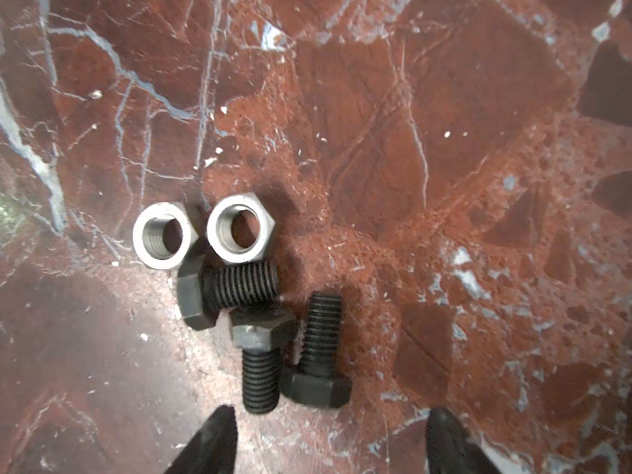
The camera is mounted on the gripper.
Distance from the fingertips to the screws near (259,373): 3 centimetres.
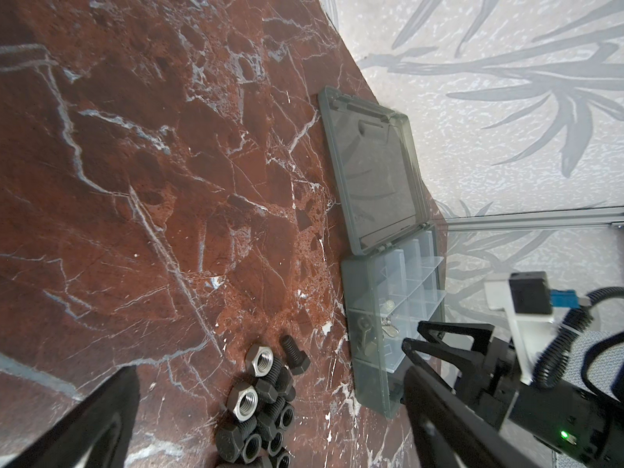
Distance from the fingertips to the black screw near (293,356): 18 centimetres.
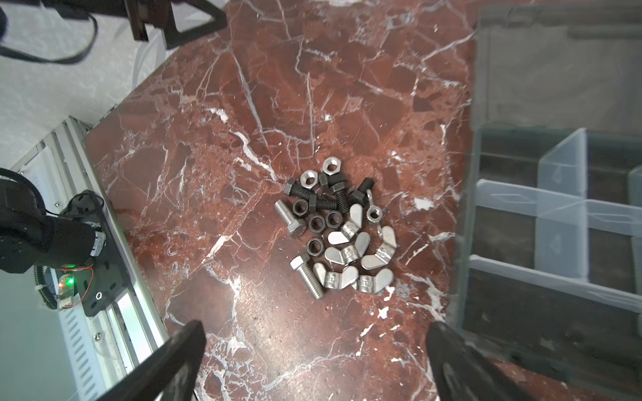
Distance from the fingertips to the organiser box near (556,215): 24 centimetres.
